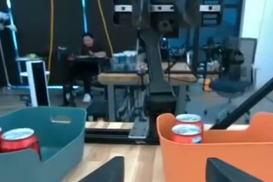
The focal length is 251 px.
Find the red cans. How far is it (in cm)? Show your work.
Position in the image: (5, 139)
Endpoints: (1, 137), (38, 144)
Size in pixels = √((38 − 1)² + (144 − 137)²) = 38 px
Actual size ≈ 6.6 cm
Distance = focal length × actual size ÷ size in pixels = 251 × 6.6 ÷ 38 = 43.6 cm
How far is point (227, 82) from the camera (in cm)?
308.1
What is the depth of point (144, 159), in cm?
63.8
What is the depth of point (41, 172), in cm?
45.2
